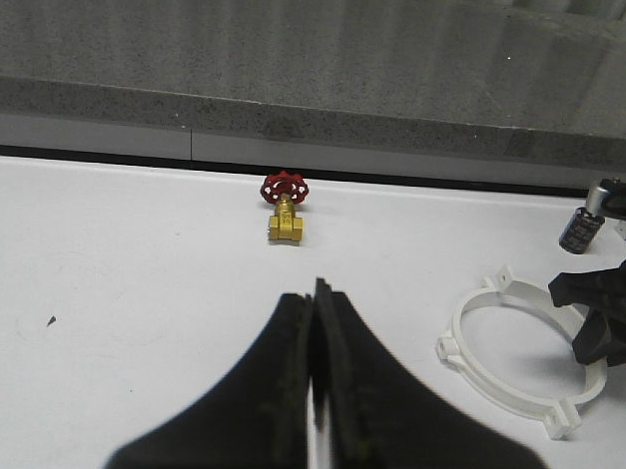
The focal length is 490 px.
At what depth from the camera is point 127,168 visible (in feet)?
1.845

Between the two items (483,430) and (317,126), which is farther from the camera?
(317,126)

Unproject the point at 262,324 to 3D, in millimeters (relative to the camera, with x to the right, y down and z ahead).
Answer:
(-43, 76, 415)

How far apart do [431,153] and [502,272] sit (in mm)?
180

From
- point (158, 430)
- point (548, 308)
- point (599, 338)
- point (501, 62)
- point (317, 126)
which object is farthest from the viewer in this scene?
point (501, 62)

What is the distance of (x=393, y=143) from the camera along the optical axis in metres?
0.560

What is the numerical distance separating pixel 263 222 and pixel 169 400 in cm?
21.7

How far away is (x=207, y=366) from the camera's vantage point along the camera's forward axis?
0.378 m

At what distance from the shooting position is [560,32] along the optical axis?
902 millimetres

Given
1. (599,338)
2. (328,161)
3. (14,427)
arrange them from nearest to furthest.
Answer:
(14,427)
(599,338)
(328,161)

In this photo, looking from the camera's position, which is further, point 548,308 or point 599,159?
point 599,159

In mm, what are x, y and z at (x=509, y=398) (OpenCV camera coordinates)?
(148, 124, 379)

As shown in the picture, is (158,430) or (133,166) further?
(133,166)

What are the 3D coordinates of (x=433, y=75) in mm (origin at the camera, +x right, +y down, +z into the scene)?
(161, -212, 645)

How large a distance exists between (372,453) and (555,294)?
0.347 m

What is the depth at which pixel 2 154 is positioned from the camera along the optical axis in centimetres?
55.4

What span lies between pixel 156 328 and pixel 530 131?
0.450 meters

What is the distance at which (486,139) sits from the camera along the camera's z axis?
56.2 cm

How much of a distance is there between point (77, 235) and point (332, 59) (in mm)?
386

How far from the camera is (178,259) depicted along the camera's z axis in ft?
1.509

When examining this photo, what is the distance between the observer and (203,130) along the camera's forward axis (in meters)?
0.544

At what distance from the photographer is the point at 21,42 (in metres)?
0.556

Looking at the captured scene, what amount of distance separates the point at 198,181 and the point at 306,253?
0.165m
